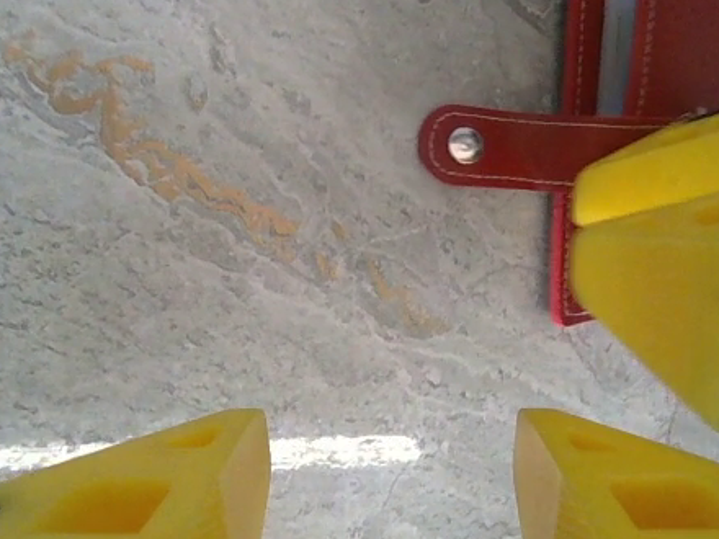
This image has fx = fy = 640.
<question>How far do I shift left or right to line up with the snap seen at (464, 144)?</question>
<answer>Right by 0.019 m</answer>
<question>Estimate the camera's range to the snap seen at (464, 144).
A) 0.336 m
B) 0.665 m
C) 0.086 m
D) 0.170 m</question>
<answer>D</answer>
